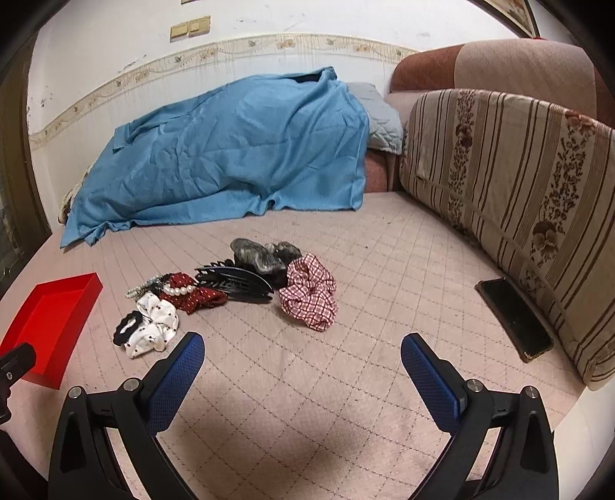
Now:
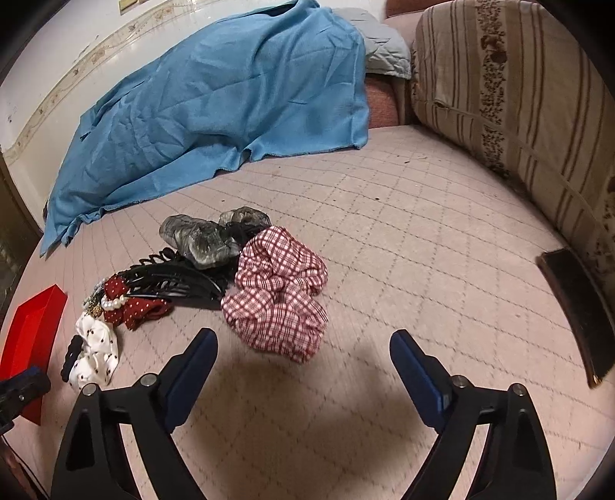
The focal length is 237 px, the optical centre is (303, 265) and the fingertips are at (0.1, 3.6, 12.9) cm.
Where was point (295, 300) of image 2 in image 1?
[322, 294]
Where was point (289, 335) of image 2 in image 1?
[319, 311]
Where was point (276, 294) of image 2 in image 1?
[311, 289]
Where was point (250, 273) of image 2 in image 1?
[298, 276]
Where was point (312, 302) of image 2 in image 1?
[330, 297]
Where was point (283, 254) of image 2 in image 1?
[315, 269]
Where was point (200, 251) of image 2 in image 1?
[261, 263]
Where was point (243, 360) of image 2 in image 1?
[285, 330]
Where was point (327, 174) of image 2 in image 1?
[332, 227]
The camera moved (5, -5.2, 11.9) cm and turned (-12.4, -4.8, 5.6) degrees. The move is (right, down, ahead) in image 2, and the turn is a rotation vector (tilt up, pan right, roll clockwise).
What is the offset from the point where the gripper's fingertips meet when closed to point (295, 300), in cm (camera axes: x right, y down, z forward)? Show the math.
In image 1: (322, 294)
Lens distortion: small
Corrected for the turn = (322, 294) rotated by (12.4, 4.8, -5.6) degrees = (342, 240)
Shift in y = 240 − 300 = -60 px
Pixels from centre = 240 − 265 = -25 px
Depth = (focal length × move down − pixels from centre × move ahead) ÷ shift = (237 × (-5.2) − (-25) × 11.9) ÷ (-60) = (-1232.4 − (-297.5)) ÷ (-60) = -934.9 ÷ (-60) = 15.6 cm
Right of the camera = (x − centre x) × depth ÷ focal length = (295 − 303) × 15.6 ÷ 237 = -0.5 cm
Down from the camera = (y − centre y) × depth ÷ focal length = (300 − 265) × 15.6 ÷ 237 = 2.3 cm
From the fingertips = (right, down, depth) − fingertips = (-0.5, 2.3, 15.6) − (0.1, 3.6, 12.9) = (-0.6, -1.3, 2.7) cm
Between the fingers? no
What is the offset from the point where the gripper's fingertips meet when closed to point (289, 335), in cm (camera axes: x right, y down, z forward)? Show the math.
In image 1: (319, 311)
Lens distortion: small
Corrected for the turn = (319, 311) rotated by (12.4, 4.8, -5.6) degrees = (341, 257)
Shift in y = 257 − 335 = -78 px
Pixels from centre = 257 − 265 = -8 px
Depth = (focal length × move down − pixels from centre × move ahead) ÷ shift = (237 × (-5.2) − (-8) × 11.9) ÷ (-78) = (-1232.4 − (-95.2)) ÷ (-78) = -1137.2 ÷ (-78) = 14.6 cm
Right of the camera = (x − centre x) × depth ÷ focal length = (289 − 303) × 14.6 ÷ 237 = -0.9 cm
Down from the camera = (y − centre y) × depth ÷ focal length = (335 − 265) × 14.6 ÷ 237 = 4.3 cm
From the fingertips = (right, down, depth) − fingertips = (-0.9, 4.3, 14.6) − (0.1, 3.6, 12.9) = (-1.0, 0.7, 1.7) cm
Between the fingers? maybe
